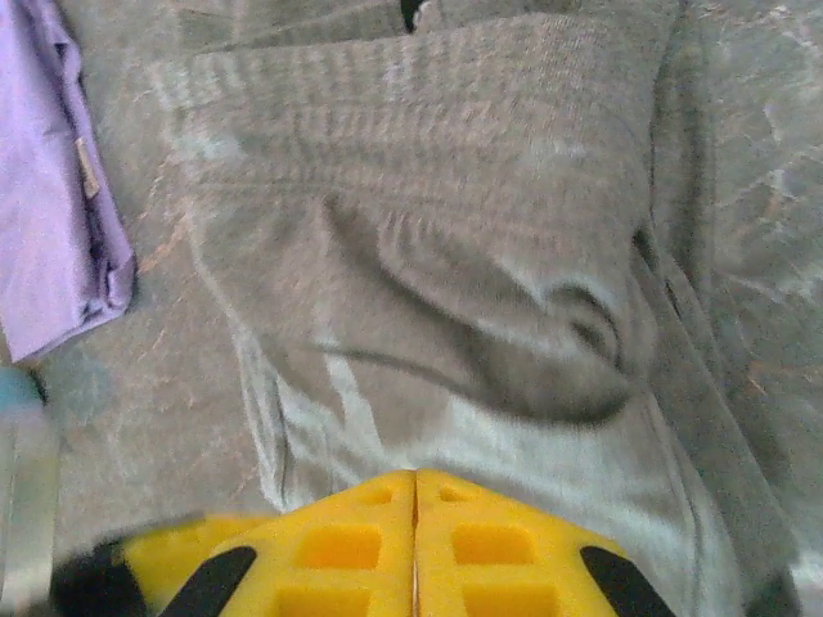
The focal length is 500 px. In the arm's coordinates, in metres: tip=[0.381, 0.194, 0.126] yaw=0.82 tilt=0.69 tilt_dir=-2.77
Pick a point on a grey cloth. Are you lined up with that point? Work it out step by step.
Grey cloth: pixel (472, 196)
Where the gripper would land if lowered vertically: (507, 429)
Gap right in the picture ≈ -0.016 m
Gap up in the picture ≈ 0.056 m
Picture right, in the arm's axes = (cos(yaw), sin(yaw)) = (cos(0.82), sin(0.82)) = (0.682, 0.731)
Picture up, in the arm's axes = (-sin(yaw), cos(yaw)) = (-0.731, 0.682)
Move = gap right × picture right + gap up × picture up = -0.016 × (0.682, 0.731) + 0.056 × (-0.731, 0.682) = (-0.052, 0.026) m
Target = tip + move = (0.381, 0.194) + (-0.052, 0.026) = (0.329, 0.220) m
Distance to move = √((-0.052)² + 0.026²) = 0.058 m
Lined up (within 0.02 m)? 0.058 ≥ 0.02, so no
